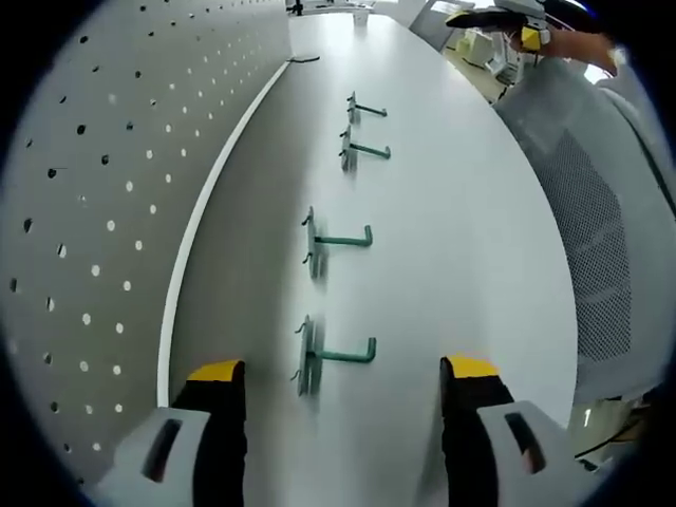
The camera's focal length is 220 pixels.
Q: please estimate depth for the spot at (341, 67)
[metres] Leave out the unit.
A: 0.274
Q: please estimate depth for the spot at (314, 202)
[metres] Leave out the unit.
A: 0.161
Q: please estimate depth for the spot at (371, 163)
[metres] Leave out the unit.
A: 0.176
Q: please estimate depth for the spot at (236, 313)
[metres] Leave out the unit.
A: 0.130
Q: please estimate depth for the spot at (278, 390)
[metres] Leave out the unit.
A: 0.113
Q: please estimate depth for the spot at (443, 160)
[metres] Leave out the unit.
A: 0.180
